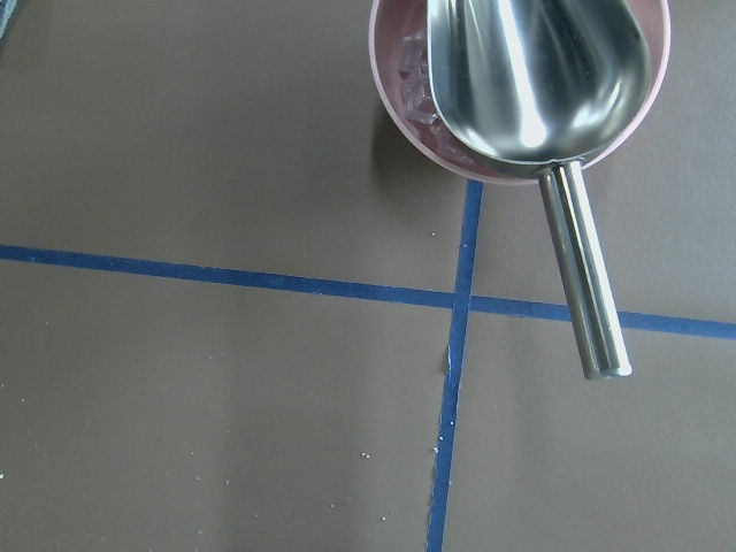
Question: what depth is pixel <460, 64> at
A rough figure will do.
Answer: 0.25 m

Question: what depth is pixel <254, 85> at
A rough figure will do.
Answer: 0.35 m

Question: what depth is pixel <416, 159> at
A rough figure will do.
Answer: 0.34 m

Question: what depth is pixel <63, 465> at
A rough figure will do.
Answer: 0.36 m

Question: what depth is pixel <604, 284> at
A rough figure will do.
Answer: 0.23 m

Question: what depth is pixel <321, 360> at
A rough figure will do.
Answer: 0.34 m

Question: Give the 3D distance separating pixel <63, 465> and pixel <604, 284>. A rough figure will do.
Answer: 0.36 m

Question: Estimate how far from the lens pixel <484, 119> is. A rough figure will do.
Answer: 0.25 m

